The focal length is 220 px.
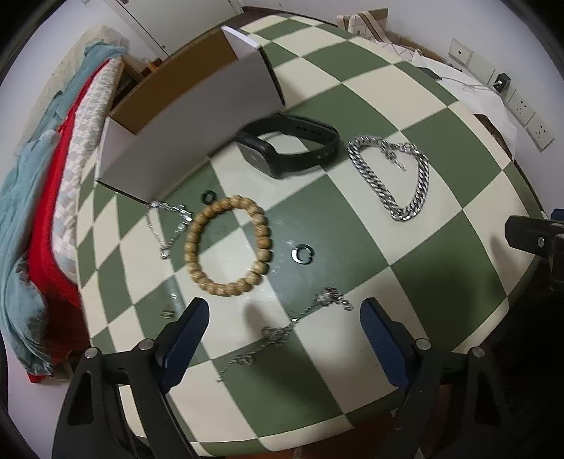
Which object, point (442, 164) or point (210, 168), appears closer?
point (442, 164)

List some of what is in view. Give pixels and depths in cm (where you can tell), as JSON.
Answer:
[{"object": "fine necklace", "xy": [282, 331]}, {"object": "wooden bead bracelet", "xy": [229, 244]}, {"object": "open white box", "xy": [183, 124], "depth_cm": 14.4}, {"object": "thin silver chain", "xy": [165, 226]}, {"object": "small metal ring", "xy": [302, 254]}, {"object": "tiny clasp", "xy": [166, 313], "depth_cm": 16.7}]

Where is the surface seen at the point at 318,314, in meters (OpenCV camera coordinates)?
(0.023, 0.050, 0.136)

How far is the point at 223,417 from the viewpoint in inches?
5.29

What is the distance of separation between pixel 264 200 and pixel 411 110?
159mm

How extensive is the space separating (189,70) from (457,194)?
0.304m

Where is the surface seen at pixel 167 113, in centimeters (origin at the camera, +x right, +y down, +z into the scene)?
(-8.9, -9.7, 12.6)

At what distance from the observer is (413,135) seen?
5.56 inches

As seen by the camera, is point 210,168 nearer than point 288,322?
No

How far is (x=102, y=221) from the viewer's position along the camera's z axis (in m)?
0.232

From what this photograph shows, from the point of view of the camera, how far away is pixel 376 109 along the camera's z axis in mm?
154

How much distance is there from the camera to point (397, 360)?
0.064 metres

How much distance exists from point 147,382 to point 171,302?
134 mm

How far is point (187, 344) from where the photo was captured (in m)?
0.079

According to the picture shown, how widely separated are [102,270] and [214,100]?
0.252 m

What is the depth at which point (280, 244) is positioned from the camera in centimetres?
15.3

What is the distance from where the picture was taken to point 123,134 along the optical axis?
0.628ft

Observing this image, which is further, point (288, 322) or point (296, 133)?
point (296, 133)
